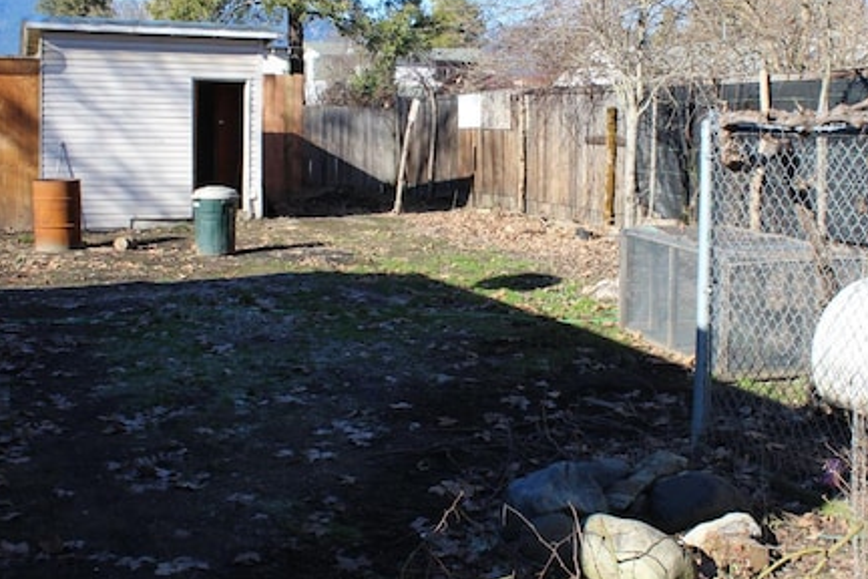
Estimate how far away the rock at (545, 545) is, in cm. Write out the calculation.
Edges: (502, 532), (577, 532)
Real size ≈ 31.7 cm
Apparent size = 577 - 502 = 75 px
Focal length ≈ 1010 px
Depth = focal length · real size / apparent size = 1010 · 31.7 / 75 = 426.9 cm
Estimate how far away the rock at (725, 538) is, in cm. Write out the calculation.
Edges: (682, 545), (765, 545)
Real size ≈ 34.3 cm
Apparent size = 765 - 682 = 83 px
Depth = focal length · real size / apparent size = 1010 · 34.3 / 83 = 417.4 cm
